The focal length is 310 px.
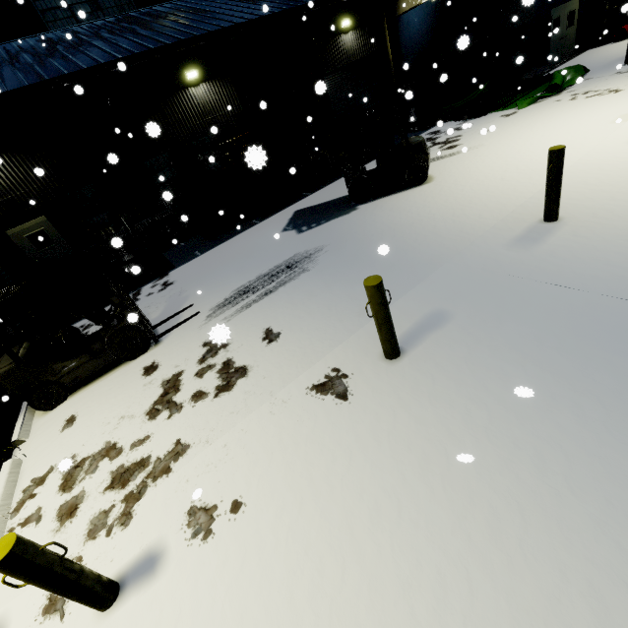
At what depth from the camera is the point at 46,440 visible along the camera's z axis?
5411mm

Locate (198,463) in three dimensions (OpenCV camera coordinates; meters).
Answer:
(-1.37, 1.77, 3.74)

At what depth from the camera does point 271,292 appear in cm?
702

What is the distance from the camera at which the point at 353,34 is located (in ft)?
59.2

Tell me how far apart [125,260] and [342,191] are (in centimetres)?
912

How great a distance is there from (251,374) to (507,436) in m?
3.46

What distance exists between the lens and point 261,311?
256 inches

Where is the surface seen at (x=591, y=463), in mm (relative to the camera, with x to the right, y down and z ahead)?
(2182, 1173, 2481)

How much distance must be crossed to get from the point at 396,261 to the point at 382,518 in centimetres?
469

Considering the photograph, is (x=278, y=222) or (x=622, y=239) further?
(x=278, y=222)

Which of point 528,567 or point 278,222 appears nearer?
point 528,567

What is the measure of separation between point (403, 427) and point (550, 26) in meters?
22.8

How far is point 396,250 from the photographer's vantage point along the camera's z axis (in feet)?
21.8

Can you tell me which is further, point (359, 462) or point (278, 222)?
point (278, 222)

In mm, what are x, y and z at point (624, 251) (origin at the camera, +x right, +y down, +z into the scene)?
(4132, -835, 4191)

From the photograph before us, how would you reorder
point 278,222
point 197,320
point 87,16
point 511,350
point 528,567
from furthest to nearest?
1. point 87,16
2. point 278,222
3. point 197,320
4. point 511,350
5. point 528,567

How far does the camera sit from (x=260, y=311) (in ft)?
21.4

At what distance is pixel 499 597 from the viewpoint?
2064mm

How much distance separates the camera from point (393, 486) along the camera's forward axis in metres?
2.83

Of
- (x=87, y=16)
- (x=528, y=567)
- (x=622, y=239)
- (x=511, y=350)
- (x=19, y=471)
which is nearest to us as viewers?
(x=528, y=567)

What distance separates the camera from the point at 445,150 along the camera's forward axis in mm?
11488

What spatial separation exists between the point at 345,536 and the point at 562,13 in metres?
25.7

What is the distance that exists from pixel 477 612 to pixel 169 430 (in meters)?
4.05
